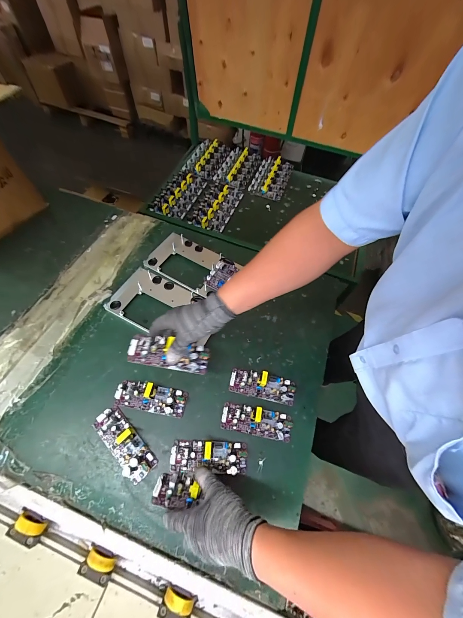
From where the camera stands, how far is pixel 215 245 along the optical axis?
725mm

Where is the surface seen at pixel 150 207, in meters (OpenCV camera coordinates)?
(-0.310, -0.392, 0.918)

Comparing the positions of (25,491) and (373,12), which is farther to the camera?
(373,12)

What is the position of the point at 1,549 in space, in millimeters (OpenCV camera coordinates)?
(-423, 443, 446)

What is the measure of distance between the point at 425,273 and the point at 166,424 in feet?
1.617

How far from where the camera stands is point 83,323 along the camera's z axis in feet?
1.901

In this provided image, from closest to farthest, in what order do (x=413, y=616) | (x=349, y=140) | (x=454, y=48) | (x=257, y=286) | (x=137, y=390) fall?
(x=413, y=616), (x=257, y=286), (x=137, y=390), (x=454, y=48), (x=349, y=140)

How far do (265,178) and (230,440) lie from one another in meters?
1.034

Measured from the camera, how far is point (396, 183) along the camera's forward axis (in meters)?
0.266

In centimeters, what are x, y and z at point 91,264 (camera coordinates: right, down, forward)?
(-39.2, -12.6, 67.0)

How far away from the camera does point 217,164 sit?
1097 millimetres

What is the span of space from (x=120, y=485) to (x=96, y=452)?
0.076m

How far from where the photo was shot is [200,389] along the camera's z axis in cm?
52.7

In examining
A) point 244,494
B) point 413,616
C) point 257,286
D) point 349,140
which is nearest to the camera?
point 413,616

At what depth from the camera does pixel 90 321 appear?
1.920ft

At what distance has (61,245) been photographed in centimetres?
70.7

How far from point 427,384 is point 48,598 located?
69.2 centimetres

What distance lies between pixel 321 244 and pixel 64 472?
0.603m

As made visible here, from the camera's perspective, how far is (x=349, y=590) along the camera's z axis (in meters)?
0.243

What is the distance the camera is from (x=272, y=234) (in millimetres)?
912

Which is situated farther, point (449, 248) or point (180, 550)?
point (180, 550)

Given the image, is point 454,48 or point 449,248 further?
point 454,48

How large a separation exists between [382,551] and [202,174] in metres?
1.198
